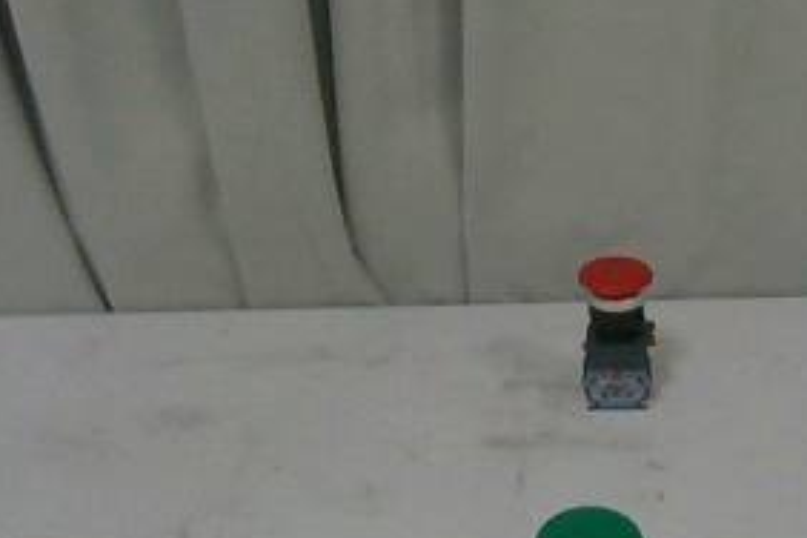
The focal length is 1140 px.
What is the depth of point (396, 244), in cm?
68.0
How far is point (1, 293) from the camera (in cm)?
70.6
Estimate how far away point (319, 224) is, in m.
0.668
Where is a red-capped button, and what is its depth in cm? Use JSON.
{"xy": [613, 279], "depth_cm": 57.5}
